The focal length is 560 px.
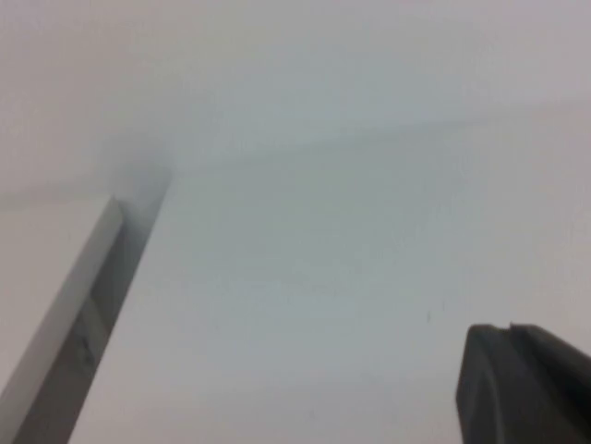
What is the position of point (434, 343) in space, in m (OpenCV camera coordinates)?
(0.082, 0.069, 0.337)

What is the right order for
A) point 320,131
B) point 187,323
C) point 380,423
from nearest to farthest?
point 380,423 → point 187,323 → point 320,131

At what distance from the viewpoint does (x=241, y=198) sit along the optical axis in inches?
20.80

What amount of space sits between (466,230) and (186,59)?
0.294m

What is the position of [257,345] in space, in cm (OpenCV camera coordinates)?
(-2.6, 7.7, 36.6)

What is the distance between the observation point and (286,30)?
0.500 m

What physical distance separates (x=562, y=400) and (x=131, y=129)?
1.731 feet

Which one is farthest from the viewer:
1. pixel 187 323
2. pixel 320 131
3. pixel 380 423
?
pixel 320 131

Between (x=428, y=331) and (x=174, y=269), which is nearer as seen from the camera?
(x=428, y=331)

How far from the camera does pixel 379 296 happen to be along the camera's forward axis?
38.0cm

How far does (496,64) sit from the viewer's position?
1.666 feet

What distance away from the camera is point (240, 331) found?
14.99 inches

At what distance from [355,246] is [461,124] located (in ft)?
0.623

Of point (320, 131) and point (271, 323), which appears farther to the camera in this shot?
point (320, 131)

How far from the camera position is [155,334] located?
0.397 m

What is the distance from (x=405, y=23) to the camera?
1.616 feet

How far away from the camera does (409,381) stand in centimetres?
31.9

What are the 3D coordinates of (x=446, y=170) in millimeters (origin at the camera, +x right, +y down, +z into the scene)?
(129, -49, 489)

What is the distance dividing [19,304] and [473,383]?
1.430 ft

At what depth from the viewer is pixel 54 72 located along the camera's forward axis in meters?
0.530

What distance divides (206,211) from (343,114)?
0.524 ft

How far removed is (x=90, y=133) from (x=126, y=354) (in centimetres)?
26.6

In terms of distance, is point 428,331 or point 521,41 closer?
point 428,331
